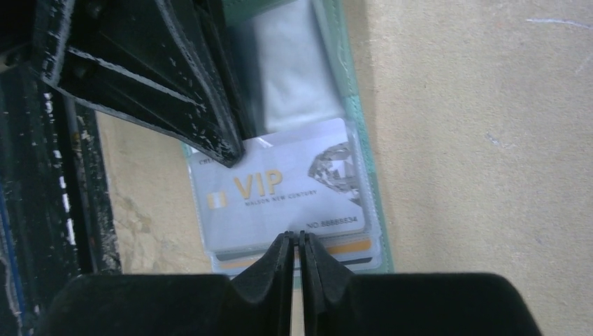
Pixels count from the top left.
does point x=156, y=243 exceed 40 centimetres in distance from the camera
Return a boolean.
False
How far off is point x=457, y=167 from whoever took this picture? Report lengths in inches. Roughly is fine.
6 inches from the camera.
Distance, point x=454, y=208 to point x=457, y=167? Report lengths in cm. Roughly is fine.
approx 2 centimetres
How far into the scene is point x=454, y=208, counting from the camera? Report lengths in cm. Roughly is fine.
Approximately 16 centimetres.
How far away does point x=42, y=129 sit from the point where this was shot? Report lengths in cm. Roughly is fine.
21 centimetres or so.
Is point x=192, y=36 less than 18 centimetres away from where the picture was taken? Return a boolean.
True
